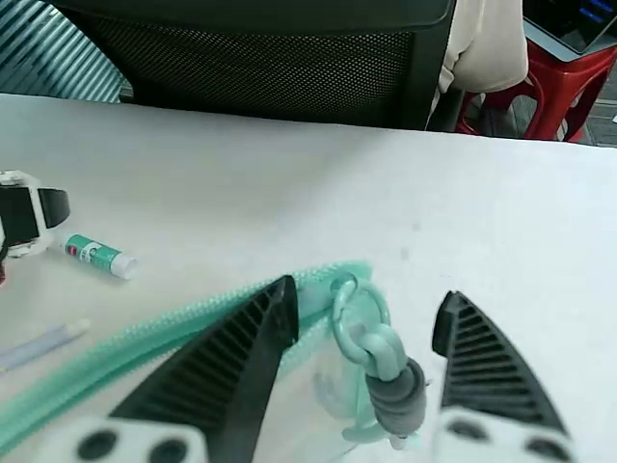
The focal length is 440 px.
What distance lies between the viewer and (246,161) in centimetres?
39.9

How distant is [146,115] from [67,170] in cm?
8.6

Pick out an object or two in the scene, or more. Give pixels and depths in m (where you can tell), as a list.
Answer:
- red stool (569, 87)
- black mesh chair (271, 58)
- glue stick (97, 255): 0.333 m

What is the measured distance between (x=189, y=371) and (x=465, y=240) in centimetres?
31.3

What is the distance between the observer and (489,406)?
0.082 m

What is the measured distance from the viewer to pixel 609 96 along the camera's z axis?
1268mm

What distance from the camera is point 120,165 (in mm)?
393

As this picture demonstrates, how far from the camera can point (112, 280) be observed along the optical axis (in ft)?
1.137

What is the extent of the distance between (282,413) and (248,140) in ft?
0.787

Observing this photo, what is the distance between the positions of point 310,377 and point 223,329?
0.203 metres

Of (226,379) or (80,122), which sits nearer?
(226,379)

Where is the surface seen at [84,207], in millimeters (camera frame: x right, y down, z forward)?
(-187, -14, 377)

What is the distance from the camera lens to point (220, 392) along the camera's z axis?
0.303ft

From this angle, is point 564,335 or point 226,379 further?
point 564,335

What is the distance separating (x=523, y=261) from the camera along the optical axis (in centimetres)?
34.7

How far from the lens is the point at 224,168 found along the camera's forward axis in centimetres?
39.4

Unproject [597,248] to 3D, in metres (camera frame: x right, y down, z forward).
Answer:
(0.232, 0.019, 0.346)
